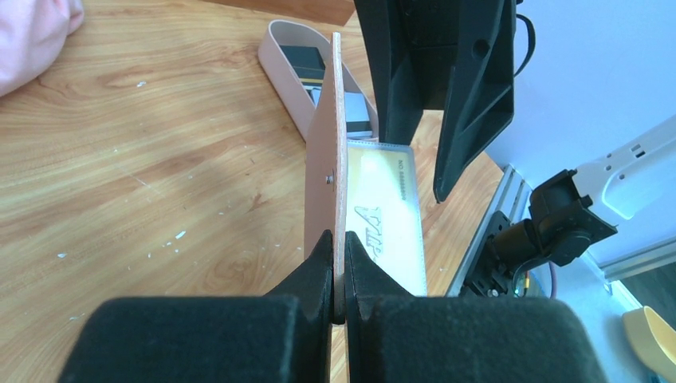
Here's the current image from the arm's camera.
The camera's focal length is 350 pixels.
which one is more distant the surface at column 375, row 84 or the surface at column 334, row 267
the surface at column 375, row 84
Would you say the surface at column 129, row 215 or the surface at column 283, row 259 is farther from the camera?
the surface at column 283, row 259
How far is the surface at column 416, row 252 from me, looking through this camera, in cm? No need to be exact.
19 cm
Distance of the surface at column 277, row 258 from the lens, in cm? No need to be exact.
29 cm
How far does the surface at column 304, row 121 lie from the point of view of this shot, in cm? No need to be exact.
38 cm
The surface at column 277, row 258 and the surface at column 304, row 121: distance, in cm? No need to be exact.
16 cm
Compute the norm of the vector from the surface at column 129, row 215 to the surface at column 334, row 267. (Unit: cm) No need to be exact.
21 cm
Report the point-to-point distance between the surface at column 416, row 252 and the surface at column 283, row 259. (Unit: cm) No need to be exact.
14 cm
